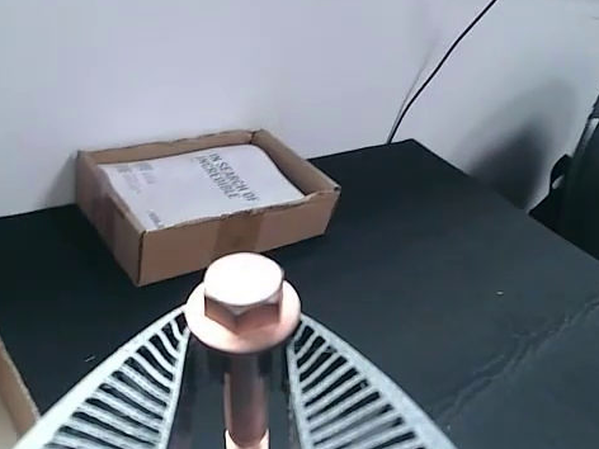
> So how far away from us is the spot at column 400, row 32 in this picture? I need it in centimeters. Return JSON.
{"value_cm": 61.5}
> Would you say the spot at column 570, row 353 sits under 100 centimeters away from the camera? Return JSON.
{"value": true}
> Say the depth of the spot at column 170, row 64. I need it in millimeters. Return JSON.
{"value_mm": 458}
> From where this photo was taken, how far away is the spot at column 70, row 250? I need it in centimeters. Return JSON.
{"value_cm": 41.4}
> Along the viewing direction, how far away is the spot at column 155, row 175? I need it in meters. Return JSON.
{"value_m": 0.452}
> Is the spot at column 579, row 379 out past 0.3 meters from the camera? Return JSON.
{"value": true}
